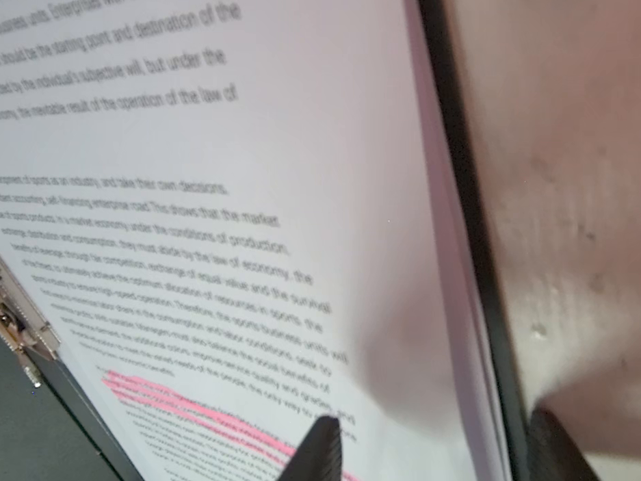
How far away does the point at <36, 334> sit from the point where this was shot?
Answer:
Approx. 238 mm.
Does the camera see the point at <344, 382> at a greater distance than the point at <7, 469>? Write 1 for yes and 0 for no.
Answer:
0
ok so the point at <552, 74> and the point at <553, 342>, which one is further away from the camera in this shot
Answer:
The point at <553, 342>.
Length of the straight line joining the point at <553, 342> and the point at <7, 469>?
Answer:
Approx. 310 mm.
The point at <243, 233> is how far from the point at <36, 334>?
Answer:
Approx. 168 mm.
